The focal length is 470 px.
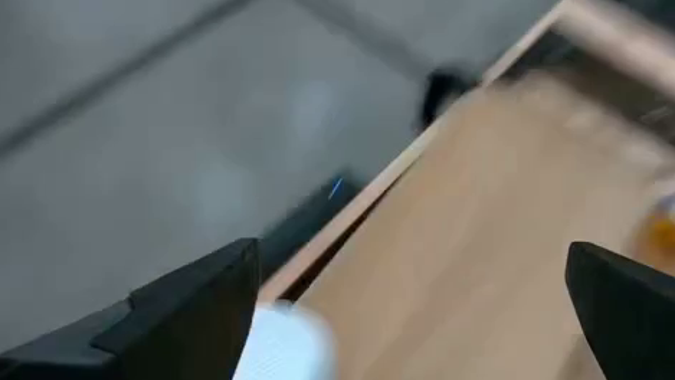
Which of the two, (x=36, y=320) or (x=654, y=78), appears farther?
(x=36, y=320)

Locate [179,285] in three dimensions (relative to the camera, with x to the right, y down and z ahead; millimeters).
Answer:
(-26, 16, 82)

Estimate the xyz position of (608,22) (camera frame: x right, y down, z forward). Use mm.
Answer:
(461, -286, 743)

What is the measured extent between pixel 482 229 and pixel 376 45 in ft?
4.97

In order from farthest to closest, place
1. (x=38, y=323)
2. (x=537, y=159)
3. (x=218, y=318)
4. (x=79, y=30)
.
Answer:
(x=79, y=30), (x=38, y=323), (x=537, y=159), (x=218, y=318)

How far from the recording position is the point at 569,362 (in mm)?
358

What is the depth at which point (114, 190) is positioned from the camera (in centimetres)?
146.2

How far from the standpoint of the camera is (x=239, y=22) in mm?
1873

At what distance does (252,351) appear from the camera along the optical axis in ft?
0.78

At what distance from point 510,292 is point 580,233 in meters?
0.09

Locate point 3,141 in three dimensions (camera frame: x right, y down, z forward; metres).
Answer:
(-1.052, -0.154, 1.567)

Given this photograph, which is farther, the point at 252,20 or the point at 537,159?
the point at 252,20

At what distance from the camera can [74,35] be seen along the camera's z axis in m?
1.79

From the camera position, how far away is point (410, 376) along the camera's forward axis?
14.06 inches

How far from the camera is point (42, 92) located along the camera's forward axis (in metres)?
1.65

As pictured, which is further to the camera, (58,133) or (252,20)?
(252,20)

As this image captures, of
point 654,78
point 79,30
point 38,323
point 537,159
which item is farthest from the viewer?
point 79,30

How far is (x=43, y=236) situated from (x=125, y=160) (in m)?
0.31

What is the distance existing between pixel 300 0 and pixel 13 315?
146.6 cm

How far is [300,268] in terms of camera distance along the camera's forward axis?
0.48 m

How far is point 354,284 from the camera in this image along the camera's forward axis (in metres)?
0.39

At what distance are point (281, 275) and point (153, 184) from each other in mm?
1120

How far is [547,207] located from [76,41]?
6.109ft
